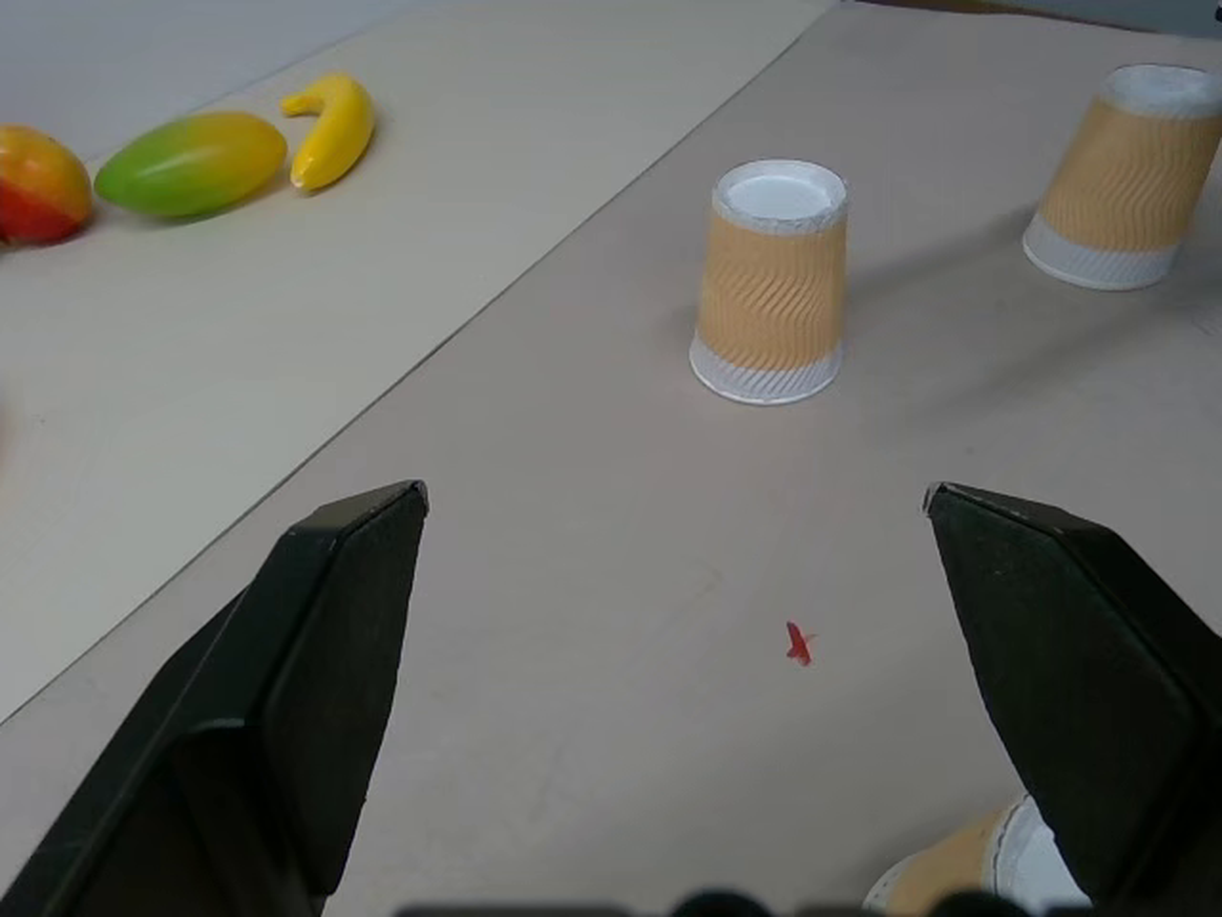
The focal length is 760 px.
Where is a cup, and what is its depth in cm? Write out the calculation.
Location: (766, 348)
Edges: (763, 404), (773, 161)
Span in pixels = sqrt((773 - 763)**2 + (404 - 161)**2) = 243 px
True span ~ 10.0 cm
Distance = focal length * true span / span in pixels = 760 * 10.0 / 243 = 31.3 cm
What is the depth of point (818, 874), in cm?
20.0
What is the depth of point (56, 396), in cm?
37.7
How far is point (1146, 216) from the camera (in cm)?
34.6
